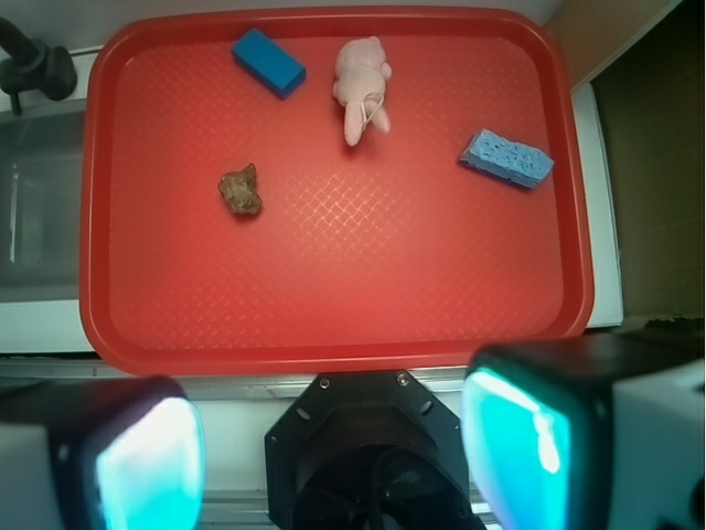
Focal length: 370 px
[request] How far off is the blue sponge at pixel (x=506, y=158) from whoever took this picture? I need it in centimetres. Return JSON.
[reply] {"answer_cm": 29.4}
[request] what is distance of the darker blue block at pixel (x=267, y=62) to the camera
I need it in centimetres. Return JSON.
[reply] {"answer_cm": 30.5}
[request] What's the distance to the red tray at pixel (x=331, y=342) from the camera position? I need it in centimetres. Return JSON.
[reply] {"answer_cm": 29.9}
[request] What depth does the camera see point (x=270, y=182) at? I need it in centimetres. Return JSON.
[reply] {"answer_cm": 30.9}
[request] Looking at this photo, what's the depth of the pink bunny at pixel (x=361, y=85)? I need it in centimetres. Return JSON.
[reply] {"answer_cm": 28.6}
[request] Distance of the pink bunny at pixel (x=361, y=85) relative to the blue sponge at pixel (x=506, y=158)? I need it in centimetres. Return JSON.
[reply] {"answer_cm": 13.3}
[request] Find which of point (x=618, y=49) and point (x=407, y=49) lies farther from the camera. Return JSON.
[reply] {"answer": "point (x=407, y=49)"}
